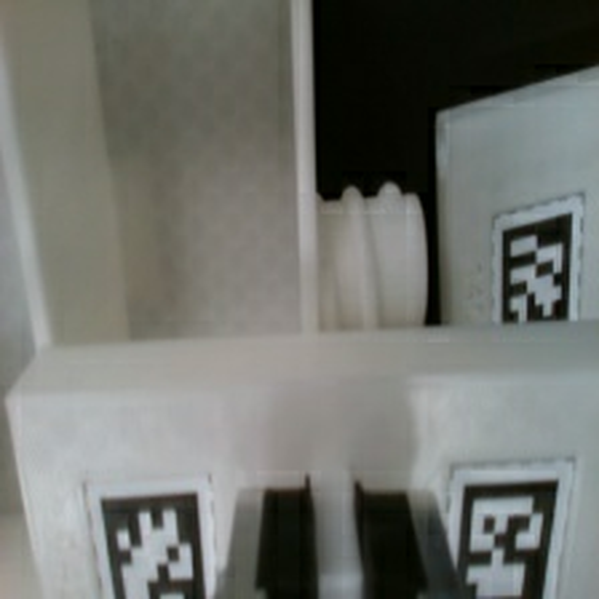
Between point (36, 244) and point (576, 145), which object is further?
point (576, 145)

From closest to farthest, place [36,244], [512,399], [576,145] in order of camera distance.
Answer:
[512,399] < [36,244] < [576,145]

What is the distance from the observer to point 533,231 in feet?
0.402

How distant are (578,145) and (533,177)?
1.3 cm

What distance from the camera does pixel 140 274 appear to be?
138mm

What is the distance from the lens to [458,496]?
0.241ft

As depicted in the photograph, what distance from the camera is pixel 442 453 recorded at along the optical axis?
2.82 inches

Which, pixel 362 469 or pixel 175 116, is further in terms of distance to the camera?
pixel 175 116

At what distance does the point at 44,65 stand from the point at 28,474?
0.180ft

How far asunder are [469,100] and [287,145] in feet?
0.181

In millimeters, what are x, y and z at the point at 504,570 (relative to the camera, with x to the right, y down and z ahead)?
(36, 28, 77)

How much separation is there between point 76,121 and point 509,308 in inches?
4.96

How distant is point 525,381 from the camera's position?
2.73 inches

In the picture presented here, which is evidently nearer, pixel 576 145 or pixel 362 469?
pixel 362 469

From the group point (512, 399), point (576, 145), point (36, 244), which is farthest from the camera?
point (576, 145)

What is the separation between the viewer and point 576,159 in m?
0.118

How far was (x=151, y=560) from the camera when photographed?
7.6 centimetres

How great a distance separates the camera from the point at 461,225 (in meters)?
0.122

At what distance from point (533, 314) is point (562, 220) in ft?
0.057

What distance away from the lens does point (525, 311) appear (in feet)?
0.419

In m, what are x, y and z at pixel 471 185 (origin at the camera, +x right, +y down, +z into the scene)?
(0.048, -0.017, 0.120)

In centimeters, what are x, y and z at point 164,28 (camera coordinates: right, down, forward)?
(-4.0, -4.3, 12.2)

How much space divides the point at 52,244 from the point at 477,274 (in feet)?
0.370
